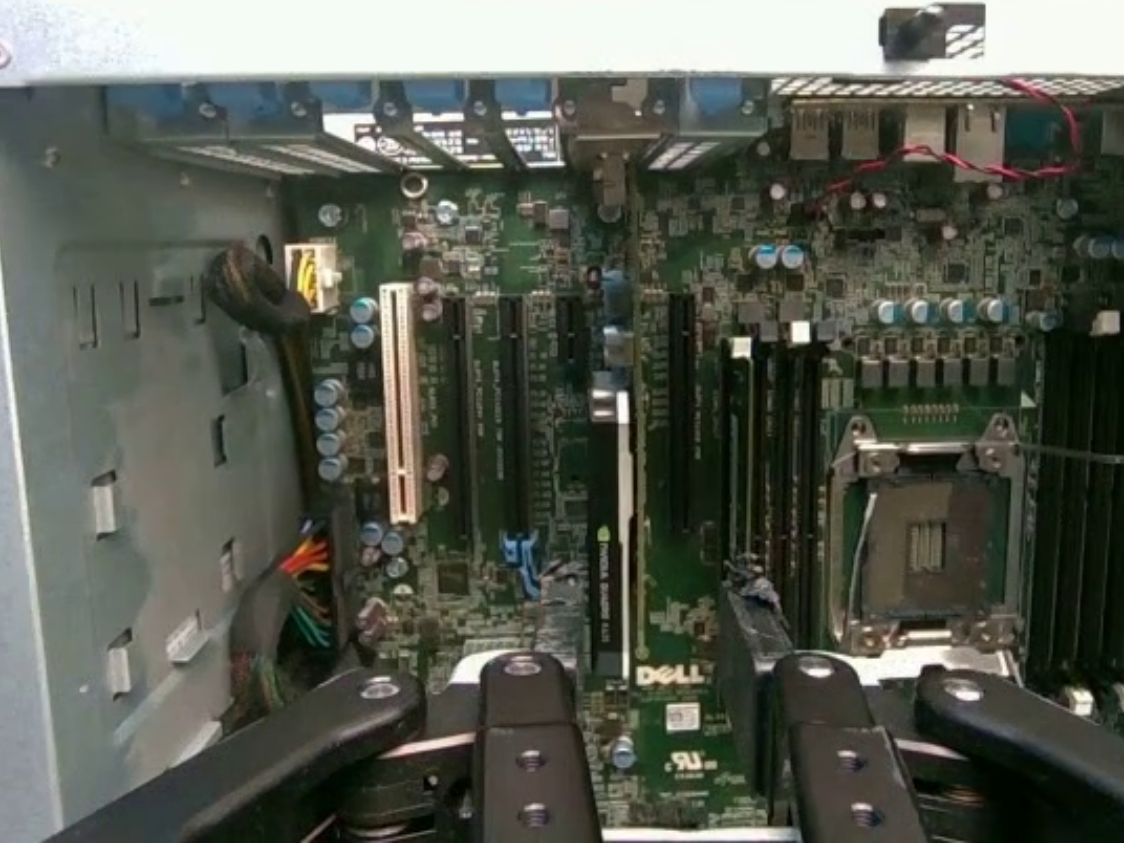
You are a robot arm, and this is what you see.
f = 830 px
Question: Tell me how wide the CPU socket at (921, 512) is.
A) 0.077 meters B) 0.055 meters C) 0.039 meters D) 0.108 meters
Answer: A

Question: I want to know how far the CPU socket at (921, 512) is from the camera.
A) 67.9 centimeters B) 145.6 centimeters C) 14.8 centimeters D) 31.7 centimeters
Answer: D

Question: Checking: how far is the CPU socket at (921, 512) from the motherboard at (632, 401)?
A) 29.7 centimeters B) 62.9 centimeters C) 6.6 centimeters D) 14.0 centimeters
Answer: D

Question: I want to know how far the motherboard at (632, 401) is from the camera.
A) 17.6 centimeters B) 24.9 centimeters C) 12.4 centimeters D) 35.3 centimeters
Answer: B

